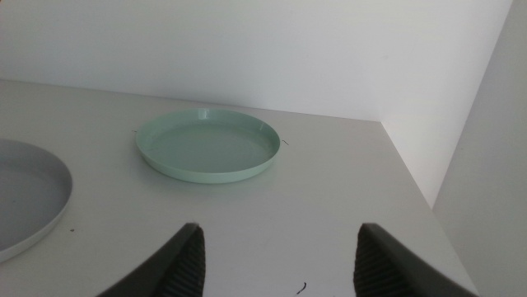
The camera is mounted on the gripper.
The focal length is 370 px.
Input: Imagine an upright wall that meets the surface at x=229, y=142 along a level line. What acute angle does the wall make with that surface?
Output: 89 deg
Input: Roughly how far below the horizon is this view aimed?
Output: 28 deg
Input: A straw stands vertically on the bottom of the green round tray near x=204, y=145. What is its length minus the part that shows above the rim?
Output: 0.016 m
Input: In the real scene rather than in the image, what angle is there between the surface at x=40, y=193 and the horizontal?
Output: 1 deg
